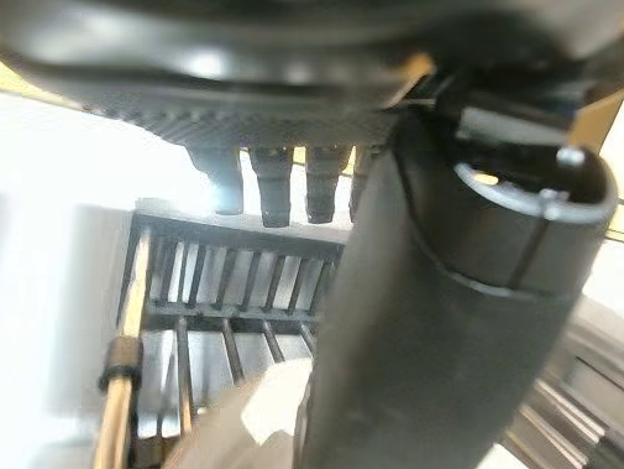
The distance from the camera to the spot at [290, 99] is 2.4in.
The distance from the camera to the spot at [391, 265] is 2.5in.
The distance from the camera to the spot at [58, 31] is 2.0in.
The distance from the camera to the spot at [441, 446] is 2.9in.
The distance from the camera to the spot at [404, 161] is 2.4in.
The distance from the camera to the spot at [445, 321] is 2.4in.
